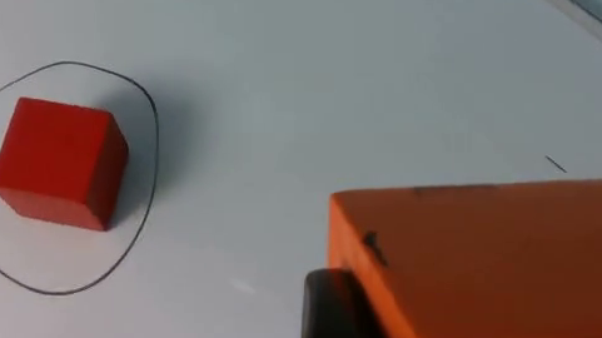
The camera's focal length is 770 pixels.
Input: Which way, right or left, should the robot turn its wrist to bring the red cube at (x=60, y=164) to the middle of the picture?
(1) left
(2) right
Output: (1)
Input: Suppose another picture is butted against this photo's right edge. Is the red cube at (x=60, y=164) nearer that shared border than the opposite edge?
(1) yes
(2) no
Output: (2)
